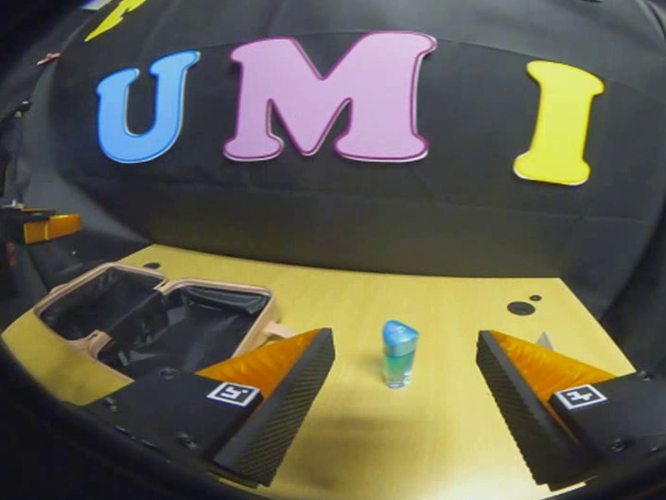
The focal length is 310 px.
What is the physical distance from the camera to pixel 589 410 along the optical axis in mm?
51

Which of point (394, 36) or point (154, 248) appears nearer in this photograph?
point (394, 36)

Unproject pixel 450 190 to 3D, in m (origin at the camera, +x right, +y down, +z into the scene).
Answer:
(0.209, -0.120, 0.502)

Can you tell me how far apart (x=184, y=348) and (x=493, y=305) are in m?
0.57

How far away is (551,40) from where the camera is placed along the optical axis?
1.003 feet

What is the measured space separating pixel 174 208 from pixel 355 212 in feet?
1.44

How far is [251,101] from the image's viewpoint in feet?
1.56

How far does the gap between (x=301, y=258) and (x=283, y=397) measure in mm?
572

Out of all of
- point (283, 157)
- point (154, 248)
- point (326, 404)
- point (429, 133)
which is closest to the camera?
point (326, 404)

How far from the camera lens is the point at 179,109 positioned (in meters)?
0.50

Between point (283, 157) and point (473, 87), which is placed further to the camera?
point (283, 157)

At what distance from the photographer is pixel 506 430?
269 mm

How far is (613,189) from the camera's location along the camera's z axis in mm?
412

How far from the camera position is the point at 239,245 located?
0.68 meters

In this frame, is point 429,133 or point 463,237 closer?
point 429,133

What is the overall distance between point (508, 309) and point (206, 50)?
0.84 m

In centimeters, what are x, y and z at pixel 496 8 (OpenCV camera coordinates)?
(25.2, -47.9, 30.5)

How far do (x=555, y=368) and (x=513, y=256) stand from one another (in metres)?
0.56

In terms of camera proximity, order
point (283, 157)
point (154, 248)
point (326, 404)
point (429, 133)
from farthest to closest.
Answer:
point (154, 248)
point (283, 157)
point (429, 133)
point (326, 404)

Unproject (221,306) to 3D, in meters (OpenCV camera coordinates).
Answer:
(-0.201, 0.114, 0.508)

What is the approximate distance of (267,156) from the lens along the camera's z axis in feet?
1.73

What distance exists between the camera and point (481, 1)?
0.997 ft

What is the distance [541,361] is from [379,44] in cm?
52.9
